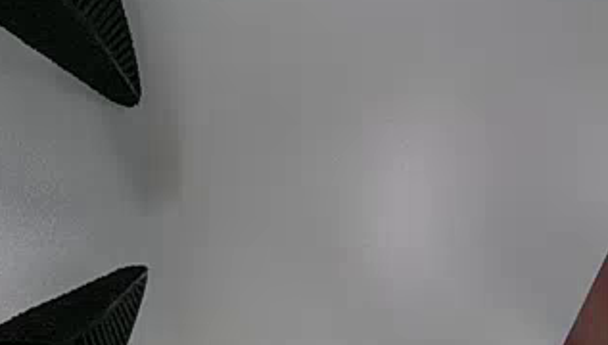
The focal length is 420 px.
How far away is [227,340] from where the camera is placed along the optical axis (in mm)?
255

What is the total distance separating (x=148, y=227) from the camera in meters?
0.200

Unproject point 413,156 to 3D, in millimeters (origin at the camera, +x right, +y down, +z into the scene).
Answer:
(64, -10, 242)

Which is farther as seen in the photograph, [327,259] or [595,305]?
[595,305]

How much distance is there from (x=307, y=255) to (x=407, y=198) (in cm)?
7.1

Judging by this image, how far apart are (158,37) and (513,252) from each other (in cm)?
30.3

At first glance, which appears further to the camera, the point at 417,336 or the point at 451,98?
the point at 417,336

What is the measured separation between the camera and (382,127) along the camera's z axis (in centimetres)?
22.4

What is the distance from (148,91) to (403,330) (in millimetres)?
261

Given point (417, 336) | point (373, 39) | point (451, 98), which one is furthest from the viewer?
point (417, 336)

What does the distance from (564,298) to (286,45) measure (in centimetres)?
38.5

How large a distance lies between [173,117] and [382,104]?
105mm

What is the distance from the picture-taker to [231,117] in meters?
0.190

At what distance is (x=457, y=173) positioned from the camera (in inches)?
10.35

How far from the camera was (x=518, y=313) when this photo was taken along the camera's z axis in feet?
1.246

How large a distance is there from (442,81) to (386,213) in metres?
0.085

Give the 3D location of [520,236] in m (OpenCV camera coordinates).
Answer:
(0.170, 0.050, 0.322)

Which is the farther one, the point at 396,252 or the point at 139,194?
the point at 396,252

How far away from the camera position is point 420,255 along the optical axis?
0.287 m

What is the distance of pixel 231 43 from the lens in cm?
17.5

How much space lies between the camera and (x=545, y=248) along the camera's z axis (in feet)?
1.128

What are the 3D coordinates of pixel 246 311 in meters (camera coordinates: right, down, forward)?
(-0.034, 0.084, 0.250)

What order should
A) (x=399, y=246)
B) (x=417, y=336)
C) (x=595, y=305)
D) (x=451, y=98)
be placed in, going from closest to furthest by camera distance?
(x=451, y=98), (x=399, y=246), (x=417, y=336), (x=595, y=305)
